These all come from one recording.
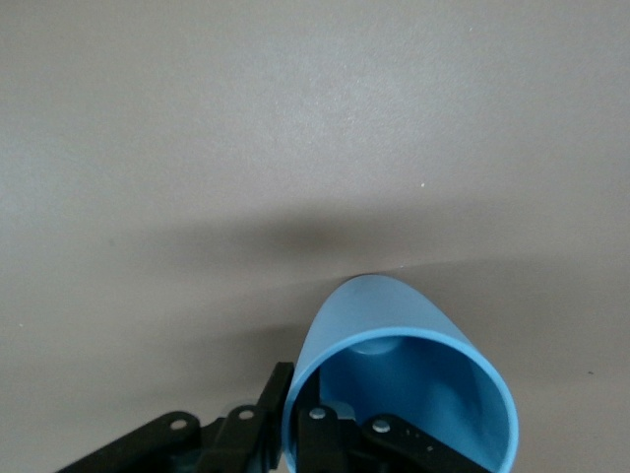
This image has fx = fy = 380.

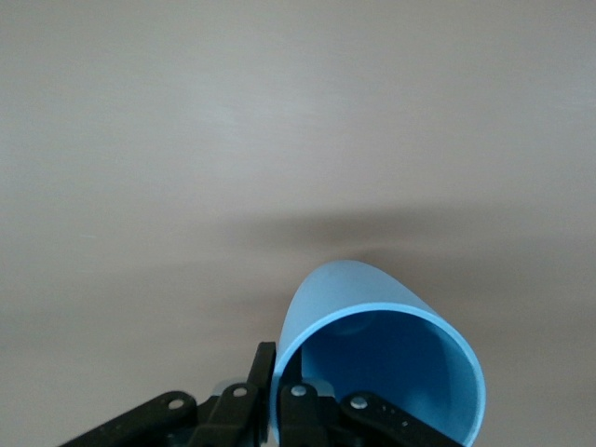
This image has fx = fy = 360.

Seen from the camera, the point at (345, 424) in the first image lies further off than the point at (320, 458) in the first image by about 3.0 cm.
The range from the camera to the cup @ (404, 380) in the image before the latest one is 20.6 cm.
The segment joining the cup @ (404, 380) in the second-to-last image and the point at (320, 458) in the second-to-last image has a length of 12.8 cm.
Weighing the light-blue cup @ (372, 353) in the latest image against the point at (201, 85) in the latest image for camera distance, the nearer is the light-blue cup @ (372, 353) in the latest image.
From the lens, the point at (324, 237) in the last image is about 32.1 cm away.
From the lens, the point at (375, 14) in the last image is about 28.3 cm away.
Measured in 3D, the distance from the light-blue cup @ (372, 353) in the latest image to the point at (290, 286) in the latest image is 11.8 cm.
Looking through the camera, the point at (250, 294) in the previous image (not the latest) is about 22.3 cm away.
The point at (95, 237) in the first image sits 21.9 cm from the camera.
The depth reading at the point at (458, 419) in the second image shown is 15.0 cm.
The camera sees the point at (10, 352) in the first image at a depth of 23.6 cm.
